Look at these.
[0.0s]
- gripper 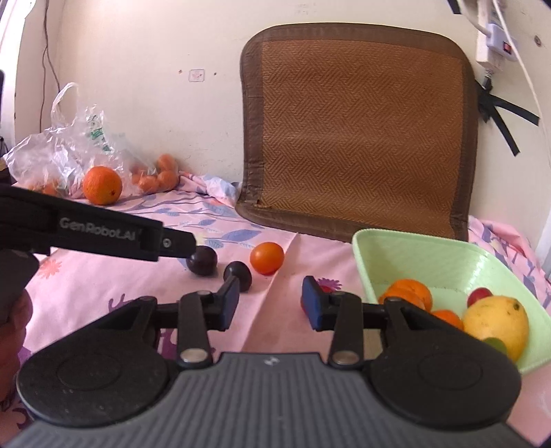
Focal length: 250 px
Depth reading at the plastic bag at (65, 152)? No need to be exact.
~15 inches.
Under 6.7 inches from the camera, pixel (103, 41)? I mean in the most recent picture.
No.
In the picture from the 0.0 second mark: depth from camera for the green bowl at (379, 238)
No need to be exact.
~9 inches.
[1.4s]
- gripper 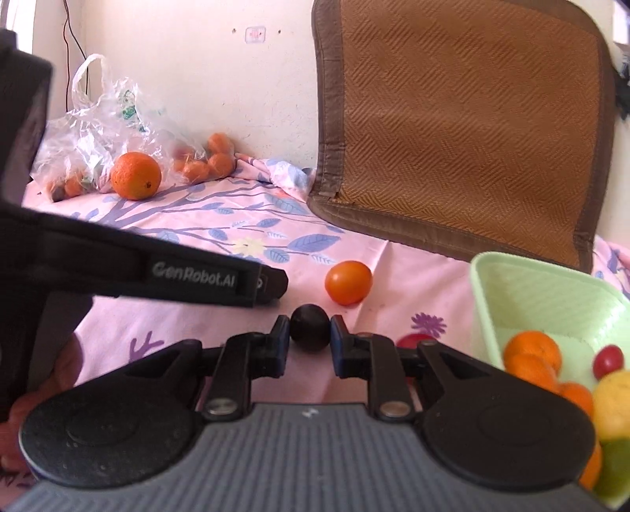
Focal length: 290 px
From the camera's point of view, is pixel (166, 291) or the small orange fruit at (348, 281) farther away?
The small orange fruit at (348, 281).
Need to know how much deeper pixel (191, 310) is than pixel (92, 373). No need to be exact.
~2 inches.
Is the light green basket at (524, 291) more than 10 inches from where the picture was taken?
No.
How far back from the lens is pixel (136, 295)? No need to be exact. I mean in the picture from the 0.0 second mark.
~7 inches.
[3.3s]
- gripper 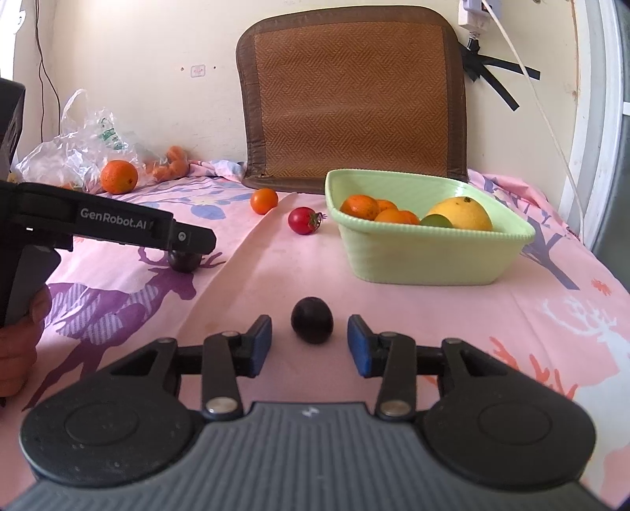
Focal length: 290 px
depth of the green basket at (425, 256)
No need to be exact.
~7 inches.
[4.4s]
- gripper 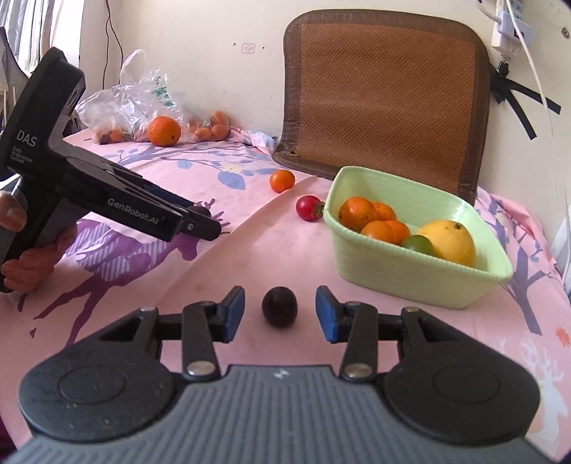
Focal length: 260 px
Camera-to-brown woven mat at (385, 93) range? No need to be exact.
~15 inches.
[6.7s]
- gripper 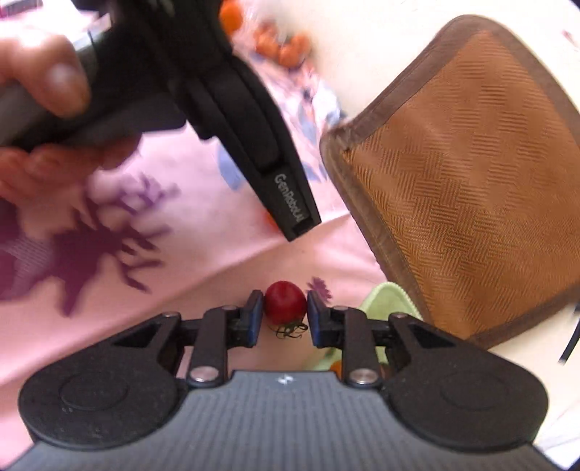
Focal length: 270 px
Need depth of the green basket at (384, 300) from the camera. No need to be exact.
~7 inches.
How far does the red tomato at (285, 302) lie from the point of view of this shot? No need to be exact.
~5 inches.
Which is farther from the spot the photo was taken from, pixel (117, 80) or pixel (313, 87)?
Pixel (313, 87).
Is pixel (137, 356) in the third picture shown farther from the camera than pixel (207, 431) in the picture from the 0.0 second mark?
Yes.
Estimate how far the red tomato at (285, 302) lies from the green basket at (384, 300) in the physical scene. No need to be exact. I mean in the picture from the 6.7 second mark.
~3 inches.
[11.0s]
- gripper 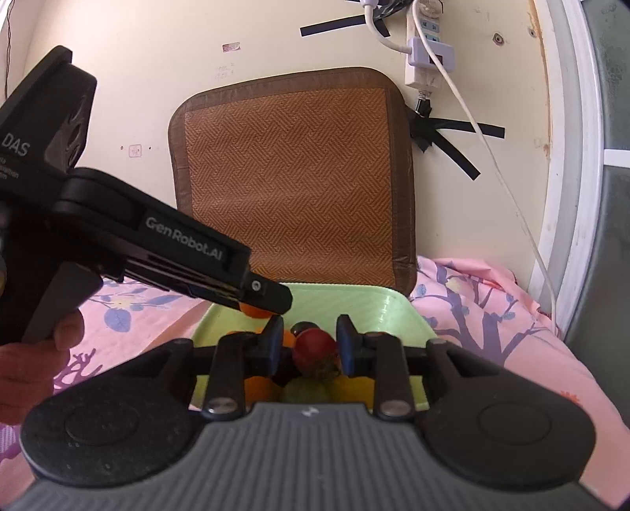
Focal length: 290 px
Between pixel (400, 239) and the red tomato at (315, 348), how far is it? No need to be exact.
~12 inches.
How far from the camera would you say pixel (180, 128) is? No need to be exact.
~17 inches.
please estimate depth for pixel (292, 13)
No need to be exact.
~14 inches.
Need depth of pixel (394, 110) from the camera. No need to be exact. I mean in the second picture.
~12 inches.
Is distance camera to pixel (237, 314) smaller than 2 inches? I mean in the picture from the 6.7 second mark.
No.
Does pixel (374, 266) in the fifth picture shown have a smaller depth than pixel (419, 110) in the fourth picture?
Yes.
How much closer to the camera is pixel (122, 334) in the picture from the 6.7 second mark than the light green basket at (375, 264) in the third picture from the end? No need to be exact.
4 inches.
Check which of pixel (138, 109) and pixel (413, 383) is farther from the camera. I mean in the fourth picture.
Pixel (138, 109).
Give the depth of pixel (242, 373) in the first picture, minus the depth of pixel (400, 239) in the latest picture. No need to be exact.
-14 inches.
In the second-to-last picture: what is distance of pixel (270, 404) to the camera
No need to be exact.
~2 inches.
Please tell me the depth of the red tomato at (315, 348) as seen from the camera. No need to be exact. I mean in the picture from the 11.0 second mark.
~6 inches.
